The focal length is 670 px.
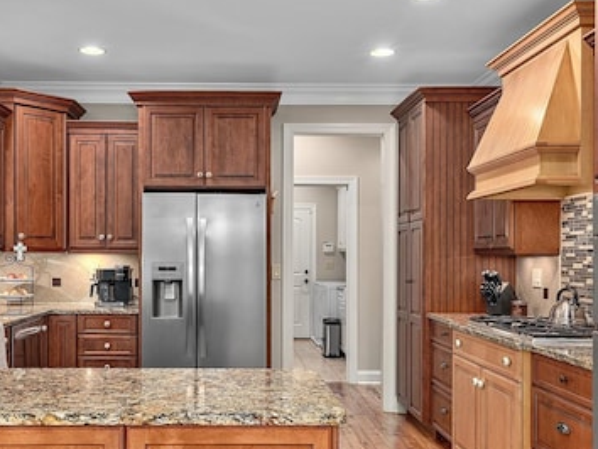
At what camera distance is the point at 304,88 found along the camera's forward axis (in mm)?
5557

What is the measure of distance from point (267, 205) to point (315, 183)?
230 cm

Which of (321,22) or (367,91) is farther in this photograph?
(367,91)

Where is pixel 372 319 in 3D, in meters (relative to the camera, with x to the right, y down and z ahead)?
(0.73, 0.98, 6.91)

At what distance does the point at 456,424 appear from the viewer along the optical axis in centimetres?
408

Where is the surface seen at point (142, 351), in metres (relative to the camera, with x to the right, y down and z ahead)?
(-1.11, 0.91, 4.65)

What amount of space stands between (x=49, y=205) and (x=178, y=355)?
154 centimetres

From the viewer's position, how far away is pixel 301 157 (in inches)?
286

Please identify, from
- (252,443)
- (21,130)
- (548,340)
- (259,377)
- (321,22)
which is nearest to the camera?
(252,443)

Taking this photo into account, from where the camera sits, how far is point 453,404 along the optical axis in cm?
417

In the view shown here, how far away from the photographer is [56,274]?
533 cm

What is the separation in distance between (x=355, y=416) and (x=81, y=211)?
2.74 meters

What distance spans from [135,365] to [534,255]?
2.82 m

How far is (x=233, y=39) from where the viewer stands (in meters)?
4.33

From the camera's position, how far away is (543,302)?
4.48m

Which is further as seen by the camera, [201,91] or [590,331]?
[201,91]

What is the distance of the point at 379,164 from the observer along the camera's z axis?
727cm

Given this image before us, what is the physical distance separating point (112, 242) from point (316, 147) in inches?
111

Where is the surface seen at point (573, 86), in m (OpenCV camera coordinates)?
(1.30, -0.65, 3.42)

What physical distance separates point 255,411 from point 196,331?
3.12 m

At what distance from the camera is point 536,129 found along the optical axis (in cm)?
345

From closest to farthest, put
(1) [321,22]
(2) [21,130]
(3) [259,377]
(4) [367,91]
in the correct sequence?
(3) [259,377] < (1) [321,22] < (2) [21,130] < (4) [367,91]
